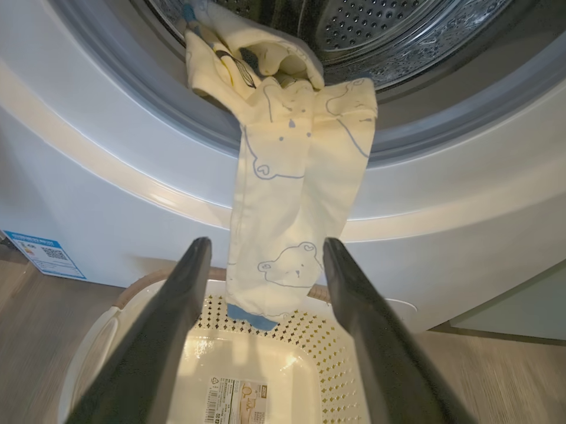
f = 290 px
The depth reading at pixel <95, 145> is 8.9 inches.
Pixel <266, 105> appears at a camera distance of 8.1 inches.
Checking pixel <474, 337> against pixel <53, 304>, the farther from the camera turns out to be pixel <474, 337>.
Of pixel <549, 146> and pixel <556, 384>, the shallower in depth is pixel <549, 146>.
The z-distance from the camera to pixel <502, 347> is 21.0 inches.
